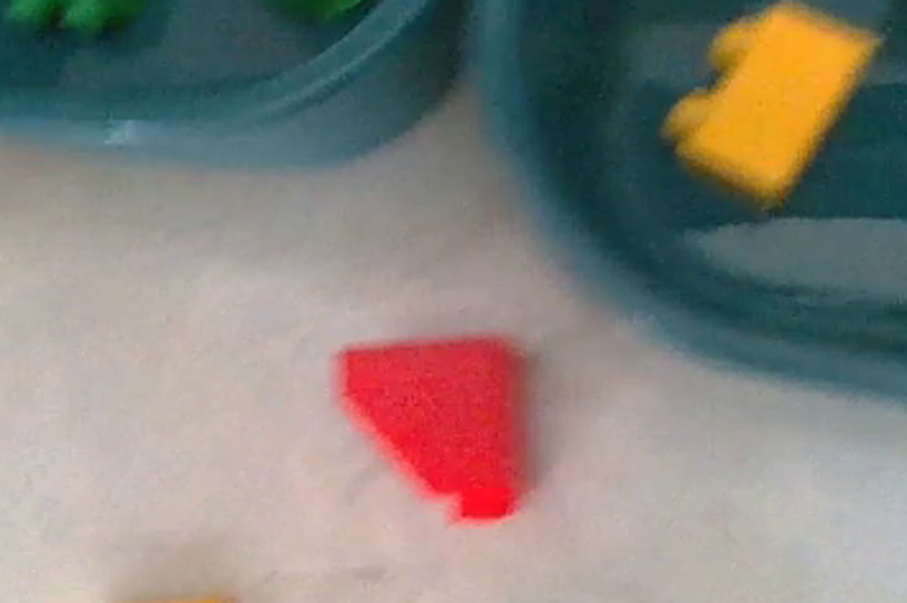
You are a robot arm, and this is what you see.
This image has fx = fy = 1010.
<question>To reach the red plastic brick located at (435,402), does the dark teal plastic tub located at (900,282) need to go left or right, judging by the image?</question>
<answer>left</answer>
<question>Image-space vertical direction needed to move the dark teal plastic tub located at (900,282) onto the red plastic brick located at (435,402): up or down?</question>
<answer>down</answer>
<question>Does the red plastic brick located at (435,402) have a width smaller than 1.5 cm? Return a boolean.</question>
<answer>false</answer>
